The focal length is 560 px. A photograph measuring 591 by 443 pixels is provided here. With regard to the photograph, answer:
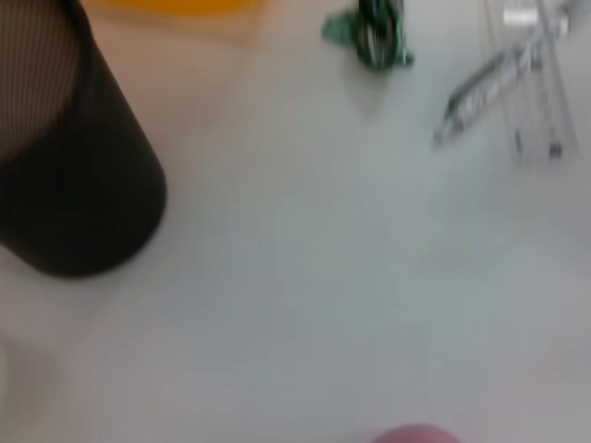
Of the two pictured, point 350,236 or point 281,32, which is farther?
point 281,32

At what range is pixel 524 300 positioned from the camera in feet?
0.83

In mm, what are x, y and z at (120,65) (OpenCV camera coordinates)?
(-91, -86, 307)

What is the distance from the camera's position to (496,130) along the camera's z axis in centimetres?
28.5

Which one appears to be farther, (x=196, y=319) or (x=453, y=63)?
(x=453, y=63)

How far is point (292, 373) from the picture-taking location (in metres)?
0.24

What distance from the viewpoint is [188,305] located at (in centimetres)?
25.7

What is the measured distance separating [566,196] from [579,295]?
49 millimetres

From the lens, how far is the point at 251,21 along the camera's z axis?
1.032 feet

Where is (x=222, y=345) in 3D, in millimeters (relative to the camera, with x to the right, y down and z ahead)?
(-30, 54, 250)

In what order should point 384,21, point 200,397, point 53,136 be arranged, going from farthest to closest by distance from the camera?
point 384,21
point 200,397
point 53,136

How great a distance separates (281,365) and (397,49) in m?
0.16

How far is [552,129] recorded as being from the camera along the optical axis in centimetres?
28.4

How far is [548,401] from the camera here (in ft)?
0.78

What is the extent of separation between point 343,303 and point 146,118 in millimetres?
140

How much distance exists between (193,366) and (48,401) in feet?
0.21

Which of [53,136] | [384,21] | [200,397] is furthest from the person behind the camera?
[384,21]

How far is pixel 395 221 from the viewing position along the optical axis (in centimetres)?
27.0

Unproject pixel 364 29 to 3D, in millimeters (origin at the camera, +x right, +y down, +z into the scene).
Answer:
(38, -99, 288)

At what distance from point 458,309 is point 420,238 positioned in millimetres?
37

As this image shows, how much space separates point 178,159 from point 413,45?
140 mm

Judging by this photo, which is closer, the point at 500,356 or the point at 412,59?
the point at 500,356

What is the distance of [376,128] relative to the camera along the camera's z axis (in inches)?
11.34
